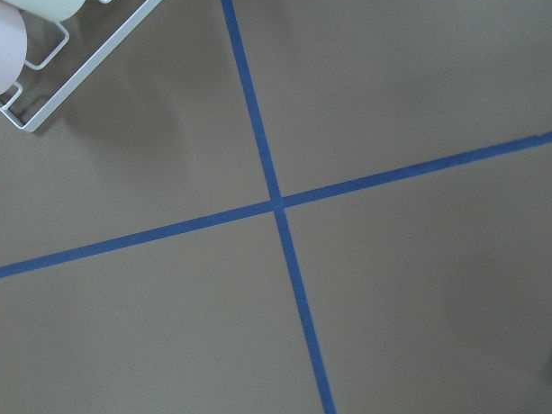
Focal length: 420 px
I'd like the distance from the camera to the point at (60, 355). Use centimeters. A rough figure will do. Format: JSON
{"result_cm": 38}
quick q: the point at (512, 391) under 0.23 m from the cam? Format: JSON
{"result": false}
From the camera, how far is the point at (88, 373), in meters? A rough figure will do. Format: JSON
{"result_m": 0.37}
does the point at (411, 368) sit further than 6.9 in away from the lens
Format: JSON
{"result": true}
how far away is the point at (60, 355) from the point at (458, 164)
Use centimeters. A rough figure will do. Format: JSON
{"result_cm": 39}
